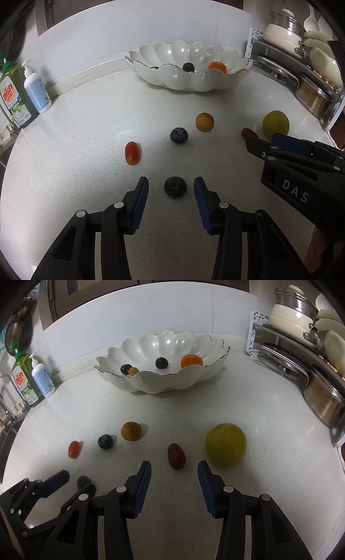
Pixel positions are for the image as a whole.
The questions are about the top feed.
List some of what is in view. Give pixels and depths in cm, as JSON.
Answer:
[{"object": "blueberry", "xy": [175, 187], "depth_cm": 12.3}, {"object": "worktop", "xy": [86, 129], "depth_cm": 19.4}]

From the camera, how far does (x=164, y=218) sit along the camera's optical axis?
116mm

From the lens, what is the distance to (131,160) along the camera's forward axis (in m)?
0.146

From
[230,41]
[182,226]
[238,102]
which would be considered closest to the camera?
[182,226]

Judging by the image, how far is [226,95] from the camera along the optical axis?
9.54 inches

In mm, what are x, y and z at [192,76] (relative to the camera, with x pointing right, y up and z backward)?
(32, 103, -175)

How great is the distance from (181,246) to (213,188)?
7.0 centimetres

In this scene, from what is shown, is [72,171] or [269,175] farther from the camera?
[72,171]

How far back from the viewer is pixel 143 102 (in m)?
0.228

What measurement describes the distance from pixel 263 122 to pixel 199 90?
0.123 metres

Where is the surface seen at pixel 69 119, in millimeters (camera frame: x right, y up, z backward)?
(-215, 56, -216)

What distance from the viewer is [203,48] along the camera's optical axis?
1.038ft

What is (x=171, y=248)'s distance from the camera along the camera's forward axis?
0.097m

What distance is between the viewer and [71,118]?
8.57 inches

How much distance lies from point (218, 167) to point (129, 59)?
0.247 metres

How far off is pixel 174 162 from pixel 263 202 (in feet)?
0.389

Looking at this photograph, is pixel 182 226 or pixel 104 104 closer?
pixel 182 226

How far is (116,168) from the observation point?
0.492ft
